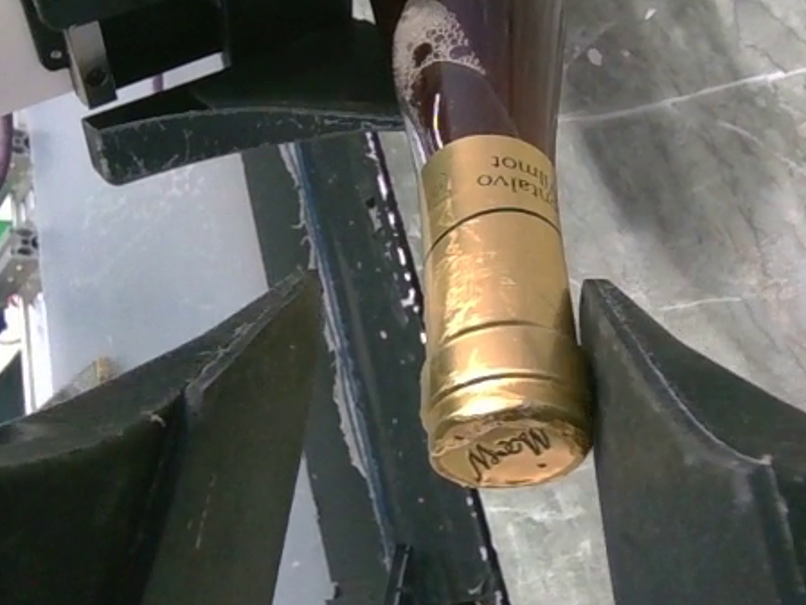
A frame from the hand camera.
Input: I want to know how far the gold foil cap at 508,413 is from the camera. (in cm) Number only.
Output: 12
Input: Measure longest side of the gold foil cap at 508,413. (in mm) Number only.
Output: 66
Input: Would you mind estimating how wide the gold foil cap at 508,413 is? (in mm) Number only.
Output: 26
